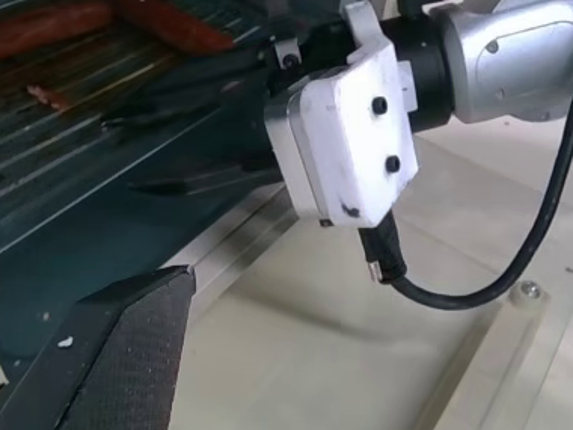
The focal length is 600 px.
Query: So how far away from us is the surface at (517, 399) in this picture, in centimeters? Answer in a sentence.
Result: The surface at (517, 399) is at a depth of 25.5 cm.
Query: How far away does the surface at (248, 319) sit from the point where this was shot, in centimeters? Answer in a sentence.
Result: The surface at (248, 319) is at a depth of 27.5 cm.
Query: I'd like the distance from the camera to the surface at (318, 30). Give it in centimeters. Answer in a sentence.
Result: The estimated depth of the surface at (318, 30) from the camera is 23.1 cm.
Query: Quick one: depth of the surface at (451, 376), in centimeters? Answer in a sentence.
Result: The surface at (451, 376) lies at roughly 26.1 cm from the camera.
